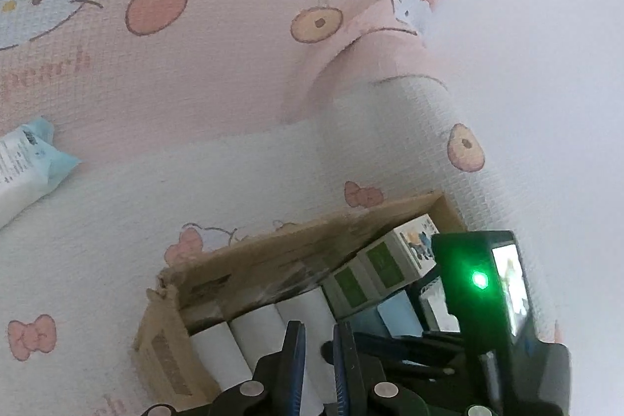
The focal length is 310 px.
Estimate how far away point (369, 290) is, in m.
0.262
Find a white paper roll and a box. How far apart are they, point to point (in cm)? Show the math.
White paper roll: pixel (312, 317), depth ~ 26.6 cm
Box: pixel (398, 259), depth ~ 24.4 cm
Offset across the image ~ 8.7 cm
Depth offset = 26.6 - 24.4 = 2.2 cm
Distance = sqrt(offset across the image**2 + depth offset**2) = sqrt(8.7**2 + 2.2**2) = 9.0 cm
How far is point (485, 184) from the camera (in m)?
0.294
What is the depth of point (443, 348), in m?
0.161
